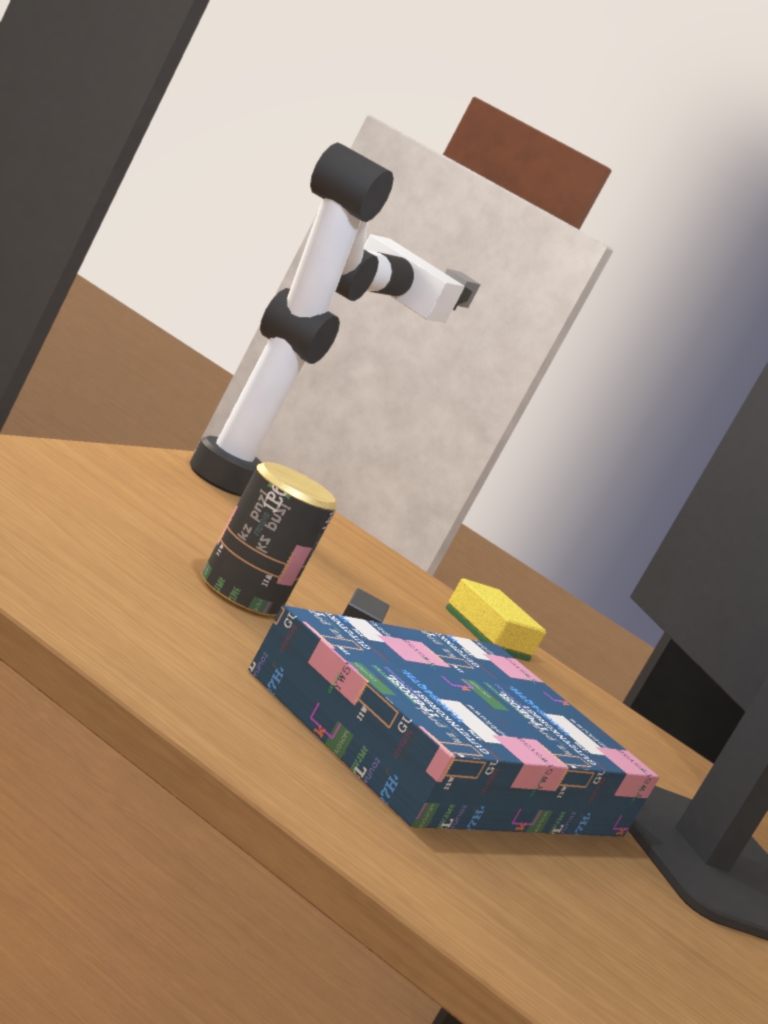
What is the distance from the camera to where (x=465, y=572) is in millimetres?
5676

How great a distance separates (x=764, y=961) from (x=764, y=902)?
9.6 cm

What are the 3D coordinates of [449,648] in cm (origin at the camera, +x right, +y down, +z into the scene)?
(5.3, 11.0, 137.7)

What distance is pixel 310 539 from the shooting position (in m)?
1.393

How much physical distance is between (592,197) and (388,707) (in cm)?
349.6

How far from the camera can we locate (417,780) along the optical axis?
1154mm

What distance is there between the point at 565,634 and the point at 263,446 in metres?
2.073

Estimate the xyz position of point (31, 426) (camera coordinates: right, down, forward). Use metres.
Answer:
(-0.965, -0.234, 4.688)

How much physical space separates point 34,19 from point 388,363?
100.9cm

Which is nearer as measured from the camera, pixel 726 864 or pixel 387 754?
pixel 387 754

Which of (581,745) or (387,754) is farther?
(581,745)

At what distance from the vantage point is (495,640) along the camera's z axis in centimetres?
166.4

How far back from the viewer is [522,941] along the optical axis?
107.2 centimetres

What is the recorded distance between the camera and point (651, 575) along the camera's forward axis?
5.294 feet

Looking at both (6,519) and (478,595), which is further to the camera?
(478,595)

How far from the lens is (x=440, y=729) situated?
3.870 ft

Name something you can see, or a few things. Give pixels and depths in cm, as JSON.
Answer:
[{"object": "box", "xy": [450, 728], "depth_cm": 119.2}, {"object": "can", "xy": [269, 539], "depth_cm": 137.9}]

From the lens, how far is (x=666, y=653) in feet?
8.224
